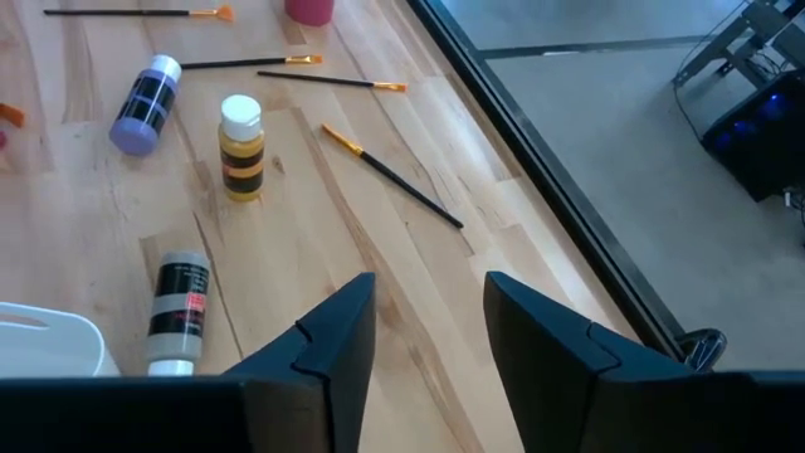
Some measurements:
- Needed: the hand-frame displacement taking the fingertips to the yellow bottle. (Unit: centimetres) Tell me briefly.
- About 12.7 centimeters left, 0.9 centimeters up and 20.6 centimeters forward.
- Determine the axial distance between the fingertips and the dark-handled paintbrush at (375, 164). (Unit: centimetres) Tell me briefly.
- The dark-handled paintbrush at (375, 164): 32.3 centimeters.
- Determine the displacement, expressed in the gripper frame, that brings the fingertips to the brush at (381, 86). (Unit: centimetres) Reply in plain English.
- 3.4 centimeters left, 3.6 centimeters up and 42.0 centimeters forward in the hand's frame.
- Self-check: in my camera frame, up or down to aim at the white bin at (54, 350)? Answer in a sentence.
- That's a move down.
- How far do I need to slide sideways to line up with the dark-handled paintbrush at (375, 164)? (Unit: centimetres) Tell me briefly.
- Close to 3.7 centimeters left.
- With 6 centimeters more along my pointing direction, would I still be short of the white bin?
- Yes
